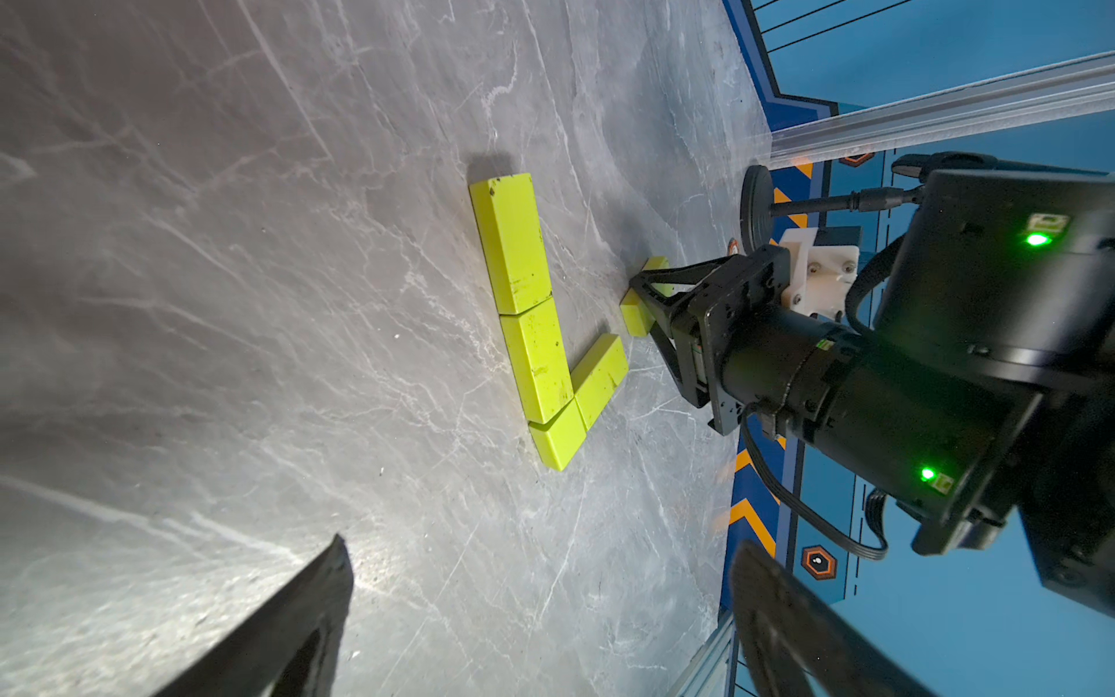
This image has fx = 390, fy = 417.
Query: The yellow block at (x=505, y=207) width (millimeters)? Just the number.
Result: 31
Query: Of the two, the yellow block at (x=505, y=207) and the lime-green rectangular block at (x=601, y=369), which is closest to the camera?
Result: yellow block
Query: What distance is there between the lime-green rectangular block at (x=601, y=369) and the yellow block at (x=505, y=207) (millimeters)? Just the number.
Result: 121
